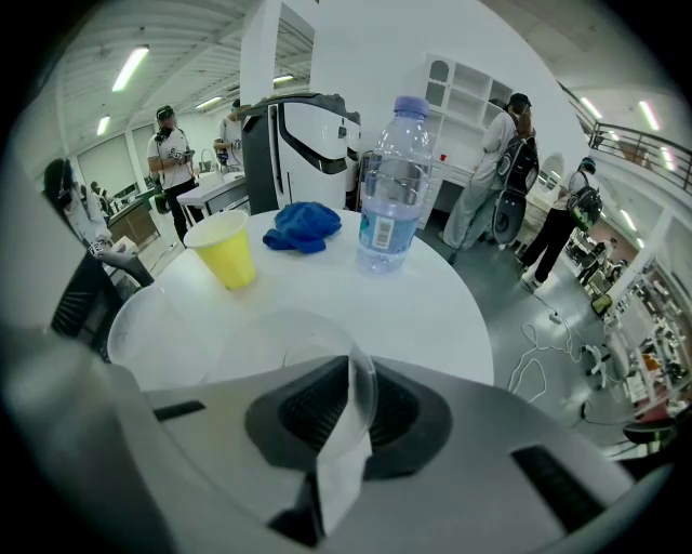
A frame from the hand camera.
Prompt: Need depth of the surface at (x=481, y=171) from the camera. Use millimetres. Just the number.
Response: 999

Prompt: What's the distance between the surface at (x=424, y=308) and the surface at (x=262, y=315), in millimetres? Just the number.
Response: 180

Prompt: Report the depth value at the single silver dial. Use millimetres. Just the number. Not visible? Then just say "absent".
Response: absent

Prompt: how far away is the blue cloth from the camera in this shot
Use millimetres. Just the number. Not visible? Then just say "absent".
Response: 219

